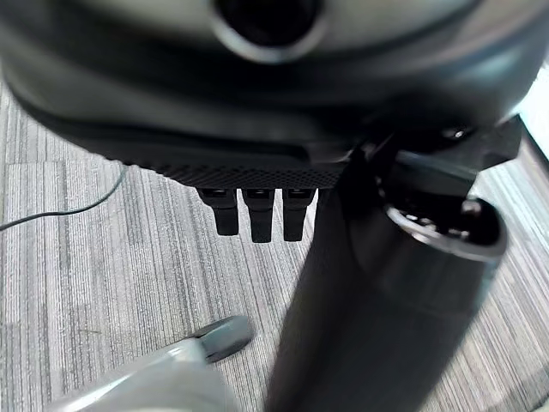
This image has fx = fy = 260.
Input: How far from the camera would you say point (x=165, y=158) is? Roughly is fine.
Output: 66 mm
Input: Point (x=54, y=302) and point (x=514, y=152): distance? Roughly is fine.
Output: 769 mm
Input: depth of point (x=514, y=152)
Roughly is fine.
Output: 70 mm
Input: the depth at point (x=205, y=247)? Roughly is fine.
Output: 657 mm
Input: Does point (x=54, y=302) lie farther from the camera than point (x=446, y=159)? Answer yes or no.
Output: yes
